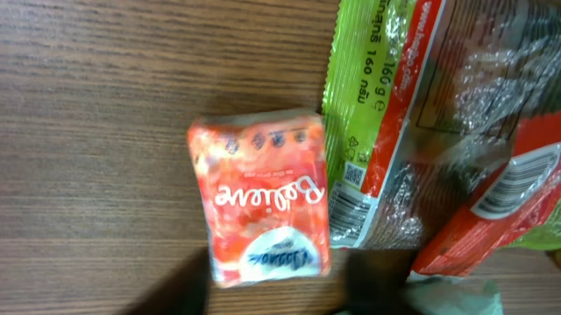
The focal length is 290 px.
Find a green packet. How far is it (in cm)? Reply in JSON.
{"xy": [384, 27], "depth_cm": 11.0}
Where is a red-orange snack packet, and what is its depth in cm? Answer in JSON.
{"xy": [258, 151], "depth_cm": 10.5}
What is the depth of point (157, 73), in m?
0.118
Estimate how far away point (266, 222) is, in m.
0.108
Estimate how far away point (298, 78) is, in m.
0.126
